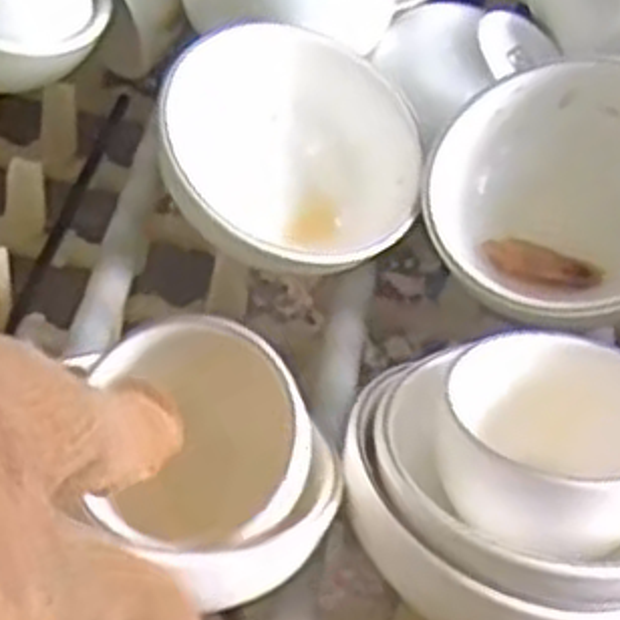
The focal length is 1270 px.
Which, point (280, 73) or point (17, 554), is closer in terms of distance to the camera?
point (17, 554)

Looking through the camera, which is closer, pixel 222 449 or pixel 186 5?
pixel 222 449

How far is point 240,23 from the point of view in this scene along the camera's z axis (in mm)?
557

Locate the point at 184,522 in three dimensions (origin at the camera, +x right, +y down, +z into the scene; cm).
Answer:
(-4.3, 7.3, 43.2)

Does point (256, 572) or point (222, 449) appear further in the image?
point (222, 449)

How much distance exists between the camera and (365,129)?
22.15 inches

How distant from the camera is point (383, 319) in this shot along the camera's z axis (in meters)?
0.605

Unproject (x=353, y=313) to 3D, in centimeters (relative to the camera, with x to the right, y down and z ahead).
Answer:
(1.7, 0.1, 53.0)

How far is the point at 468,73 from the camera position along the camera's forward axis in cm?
58.0

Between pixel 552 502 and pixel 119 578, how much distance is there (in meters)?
0.138

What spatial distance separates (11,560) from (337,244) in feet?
0.955

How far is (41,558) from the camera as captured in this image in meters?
0.311

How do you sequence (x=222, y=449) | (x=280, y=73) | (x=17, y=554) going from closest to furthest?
(x=17, y=554) < (x=222, y=449) < (x=280, y=73)

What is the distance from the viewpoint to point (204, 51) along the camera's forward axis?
0.565 meters

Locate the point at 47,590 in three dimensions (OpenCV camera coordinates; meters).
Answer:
(-0.066, 0.071, 0.312)

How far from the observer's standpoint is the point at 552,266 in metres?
0.543

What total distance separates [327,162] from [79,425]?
0.261 metres

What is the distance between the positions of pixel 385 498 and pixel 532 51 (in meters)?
0.283

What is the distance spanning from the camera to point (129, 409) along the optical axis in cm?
37.0

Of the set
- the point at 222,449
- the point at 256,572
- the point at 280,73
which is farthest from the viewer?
the point at 280,73

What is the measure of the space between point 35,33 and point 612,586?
345mm

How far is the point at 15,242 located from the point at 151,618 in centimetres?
28.8

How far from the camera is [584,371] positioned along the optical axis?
450 millimetres
